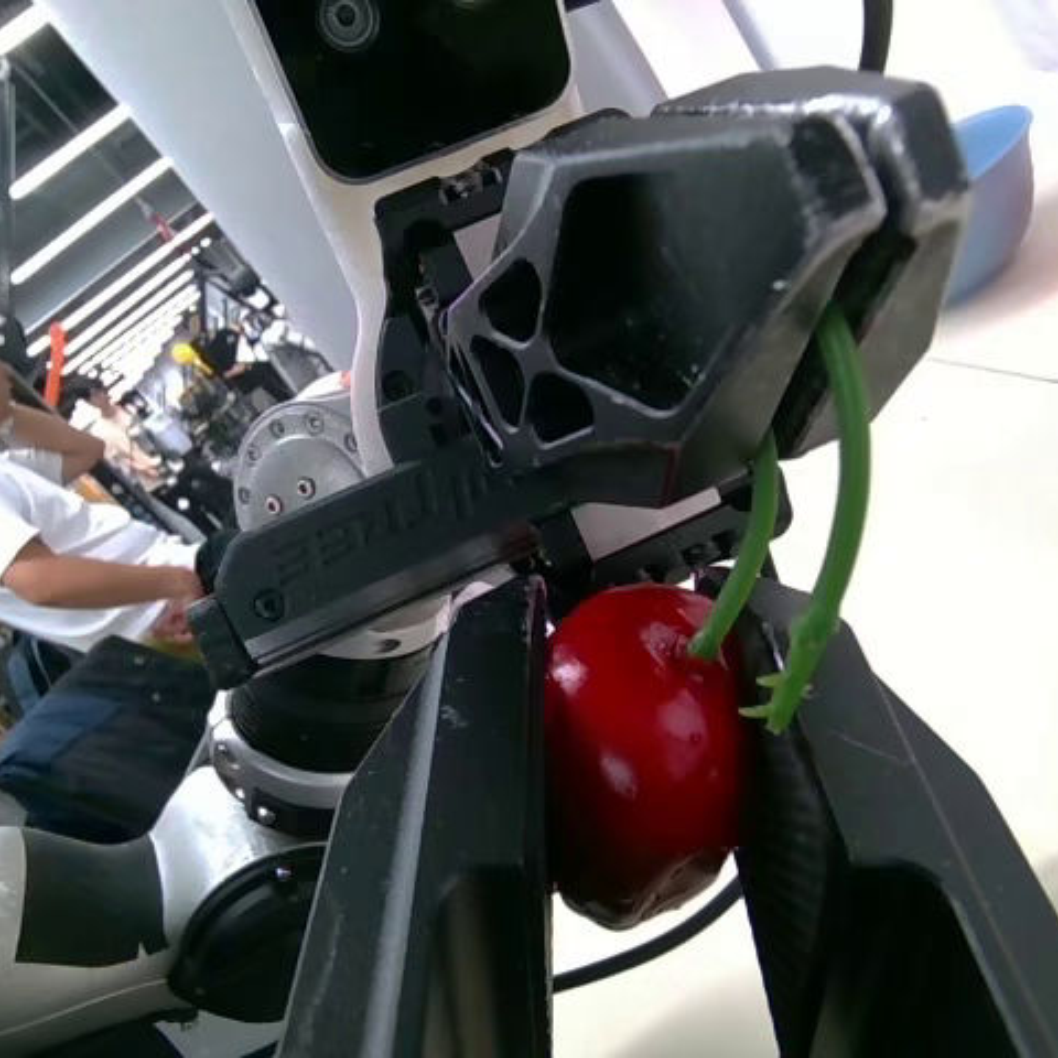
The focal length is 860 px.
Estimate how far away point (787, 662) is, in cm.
6.8
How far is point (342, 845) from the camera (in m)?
0.061
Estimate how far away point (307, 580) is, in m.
0.108
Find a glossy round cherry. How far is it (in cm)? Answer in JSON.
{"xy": [644, 721], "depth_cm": 7.0}
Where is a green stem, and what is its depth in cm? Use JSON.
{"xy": [752, 567], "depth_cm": 7.2}
